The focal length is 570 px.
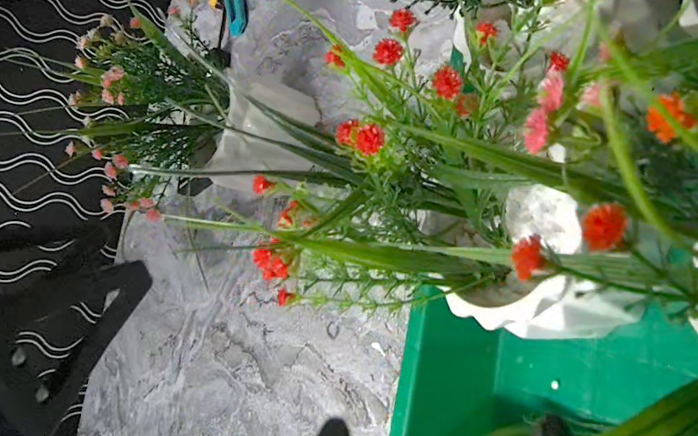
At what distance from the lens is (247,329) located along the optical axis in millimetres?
527

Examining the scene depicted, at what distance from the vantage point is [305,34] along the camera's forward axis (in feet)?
1.78

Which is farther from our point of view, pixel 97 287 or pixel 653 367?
pixel 97 287

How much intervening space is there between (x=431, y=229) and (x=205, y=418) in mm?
381

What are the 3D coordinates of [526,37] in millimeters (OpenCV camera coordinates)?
(66, -63, 199)

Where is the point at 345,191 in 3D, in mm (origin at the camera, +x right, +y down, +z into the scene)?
(0, -11, 224)

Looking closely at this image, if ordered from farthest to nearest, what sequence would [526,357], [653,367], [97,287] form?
[97,287] > [526,357] > [653,367]

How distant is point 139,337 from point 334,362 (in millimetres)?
342

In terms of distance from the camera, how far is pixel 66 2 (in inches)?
34.53

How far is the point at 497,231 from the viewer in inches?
9.51

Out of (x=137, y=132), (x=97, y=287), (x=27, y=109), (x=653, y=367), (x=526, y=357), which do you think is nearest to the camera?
(x=653, y=367)

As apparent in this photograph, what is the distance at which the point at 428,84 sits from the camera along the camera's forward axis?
184 mm

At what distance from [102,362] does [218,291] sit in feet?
0.88

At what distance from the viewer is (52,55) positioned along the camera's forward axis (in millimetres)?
864

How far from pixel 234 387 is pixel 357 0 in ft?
1.06

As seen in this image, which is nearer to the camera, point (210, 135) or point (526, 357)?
point (526, 357)

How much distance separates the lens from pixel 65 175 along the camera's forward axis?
86.2 cm

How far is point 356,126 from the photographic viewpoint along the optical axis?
18.6 cm

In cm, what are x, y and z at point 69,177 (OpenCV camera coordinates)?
(-37.2, -6.1, 86.5)

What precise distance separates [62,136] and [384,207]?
2.516 ft

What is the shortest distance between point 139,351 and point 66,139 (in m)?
0.34

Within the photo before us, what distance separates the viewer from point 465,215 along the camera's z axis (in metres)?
0.25
